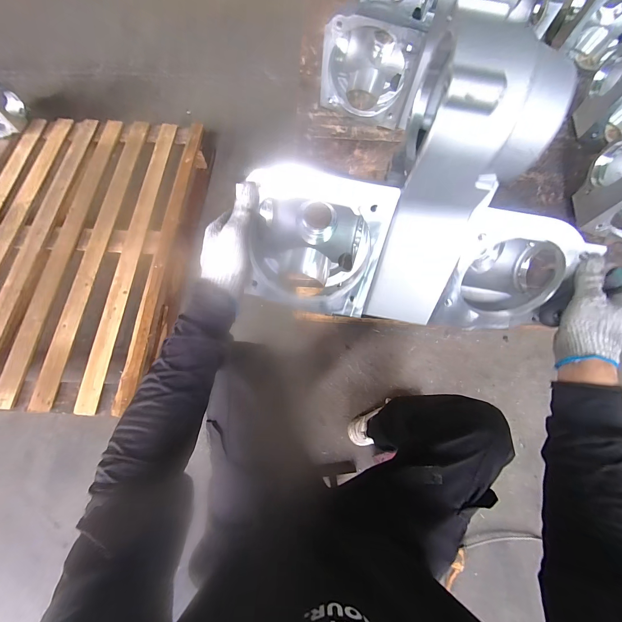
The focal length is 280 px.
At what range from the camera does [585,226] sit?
554mm

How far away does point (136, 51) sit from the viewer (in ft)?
4.817

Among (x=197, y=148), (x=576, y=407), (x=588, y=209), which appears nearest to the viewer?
(x=576, y=407)

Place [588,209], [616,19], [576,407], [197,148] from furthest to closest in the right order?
[197,148]
[616,19]
[588,209]
[576,407]

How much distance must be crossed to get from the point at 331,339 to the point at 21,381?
0.910 m

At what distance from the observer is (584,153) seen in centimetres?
66.8

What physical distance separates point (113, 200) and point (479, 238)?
1.161 metres

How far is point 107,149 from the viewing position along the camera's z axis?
1085 mm

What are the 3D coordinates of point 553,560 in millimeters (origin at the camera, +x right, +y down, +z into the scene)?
(271, 279, 315)

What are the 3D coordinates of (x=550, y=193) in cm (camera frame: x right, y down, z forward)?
(52.6, -25.8, 62.0)

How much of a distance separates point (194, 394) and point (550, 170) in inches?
34.02

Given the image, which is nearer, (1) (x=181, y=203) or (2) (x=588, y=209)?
(2) (x=588, y=209)

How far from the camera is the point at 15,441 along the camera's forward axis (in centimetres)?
87.2

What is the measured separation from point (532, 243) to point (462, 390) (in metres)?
0.636

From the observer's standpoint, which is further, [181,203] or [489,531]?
[181,203]

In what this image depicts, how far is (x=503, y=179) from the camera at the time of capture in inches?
11.76

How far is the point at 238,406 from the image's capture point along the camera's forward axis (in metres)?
0.484

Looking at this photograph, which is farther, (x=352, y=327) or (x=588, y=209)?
(x=352, y=327)

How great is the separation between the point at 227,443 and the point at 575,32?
47.91 inches

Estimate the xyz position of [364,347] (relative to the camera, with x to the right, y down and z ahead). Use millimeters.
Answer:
(184, 124, 963)

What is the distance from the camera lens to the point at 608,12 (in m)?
0.710

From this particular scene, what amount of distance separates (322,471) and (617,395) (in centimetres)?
41.6

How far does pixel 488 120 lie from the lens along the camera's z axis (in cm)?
24.0
